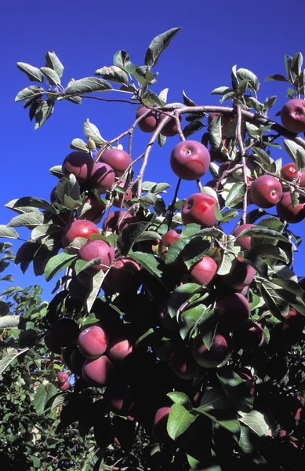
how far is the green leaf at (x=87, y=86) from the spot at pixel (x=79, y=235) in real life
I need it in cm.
30.6

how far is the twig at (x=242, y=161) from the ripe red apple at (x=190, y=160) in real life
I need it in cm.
9.3

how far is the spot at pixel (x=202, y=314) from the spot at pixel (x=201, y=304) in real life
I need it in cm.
3.4

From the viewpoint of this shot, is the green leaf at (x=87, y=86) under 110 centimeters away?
no

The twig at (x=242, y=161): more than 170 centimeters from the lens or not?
no

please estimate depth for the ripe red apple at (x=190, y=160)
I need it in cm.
126.5

